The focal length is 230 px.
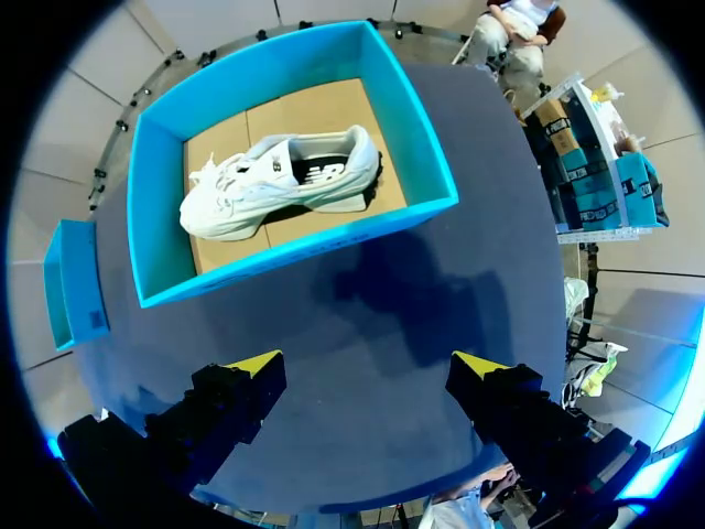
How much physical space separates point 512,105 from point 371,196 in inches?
51.40

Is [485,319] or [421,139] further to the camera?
[485,319]

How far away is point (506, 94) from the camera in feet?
2.74

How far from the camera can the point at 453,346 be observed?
351 mm

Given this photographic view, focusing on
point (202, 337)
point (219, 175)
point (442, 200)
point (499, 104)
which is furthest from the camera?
point (499, 104)

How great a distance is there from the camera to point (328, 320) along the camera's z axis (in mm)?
332

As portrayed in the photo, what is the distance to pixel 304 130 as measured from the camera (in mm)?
309

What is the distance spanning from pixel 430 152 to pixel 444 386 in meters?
0.36

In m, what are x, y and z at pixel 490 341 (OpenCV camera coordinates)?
(0.216, 0.123, 0.357)

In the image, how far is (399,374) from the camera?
13.58 inches

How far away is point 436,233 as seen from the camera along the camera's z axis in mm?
339

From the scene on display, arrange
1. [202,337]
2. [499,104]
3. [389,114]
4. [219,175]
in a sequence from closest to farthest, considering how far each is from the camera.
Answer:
1. [219,175]
2. [389,114]
3. [202,337]
4. [499,104]

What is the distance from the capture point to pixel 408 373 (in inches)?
13.62

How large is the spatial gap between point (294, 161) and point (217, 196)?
4.25 inches

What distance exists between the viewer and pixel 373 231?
0.23 metres

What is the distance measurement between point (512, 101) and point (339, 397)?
153.0 cm

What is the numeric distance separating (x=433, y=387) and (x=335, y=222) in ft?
1.03

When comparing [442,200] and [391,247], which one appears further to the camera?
[391,247]

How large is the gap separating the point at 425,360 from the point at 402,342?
0.05m

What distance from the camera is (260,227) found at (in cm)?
31.4

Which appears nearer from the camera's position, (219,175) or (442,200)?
(442,200)

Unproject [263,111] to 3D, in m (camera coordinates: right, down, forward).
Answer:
(-0.180, -0.274, 0.300)

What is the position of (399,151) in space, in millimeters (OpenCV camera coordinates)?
(41, -161, 281)
